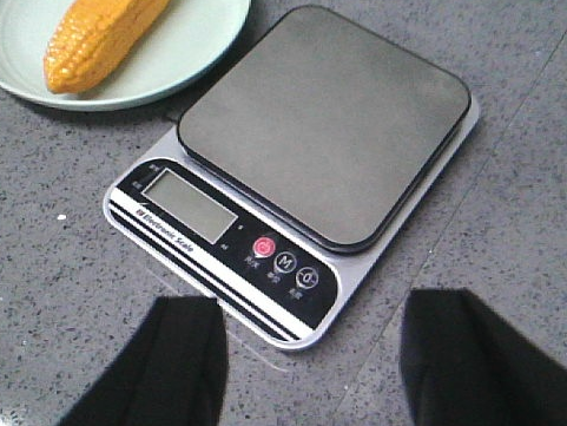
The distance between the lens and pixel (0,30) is 410 millimeters.
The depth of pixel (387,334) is 317 millimeters.
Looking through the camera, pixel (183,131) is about 336 millimeters away.
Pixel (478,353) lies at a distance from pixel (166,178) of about 267 millimeters.
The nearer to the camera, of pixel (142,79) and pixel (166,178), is pixel (166,178).
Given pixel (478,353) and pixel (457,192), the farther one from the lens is pixel (457,192).
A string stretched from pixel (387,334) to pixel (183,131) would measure 161 millimeters.
